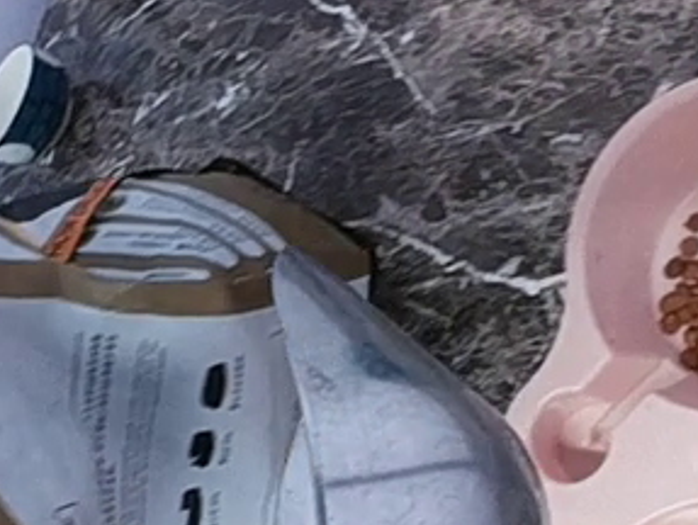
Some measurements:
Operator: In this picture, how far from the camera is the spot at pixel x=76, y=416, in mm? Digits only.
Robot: 253
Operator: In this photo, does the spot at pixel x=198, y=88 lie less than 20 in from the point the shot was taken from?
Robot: Nope
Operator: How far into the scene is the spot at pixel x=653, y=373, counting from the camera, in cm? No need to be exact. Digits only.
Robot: 30
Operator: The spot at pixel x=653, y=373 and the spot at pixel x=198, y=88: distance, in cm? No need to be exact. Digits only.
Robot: 43
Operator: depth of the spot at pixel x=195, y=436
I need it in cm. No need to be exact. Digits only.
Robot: 29
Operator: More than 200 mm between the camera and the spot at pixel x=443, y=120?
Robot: Yep
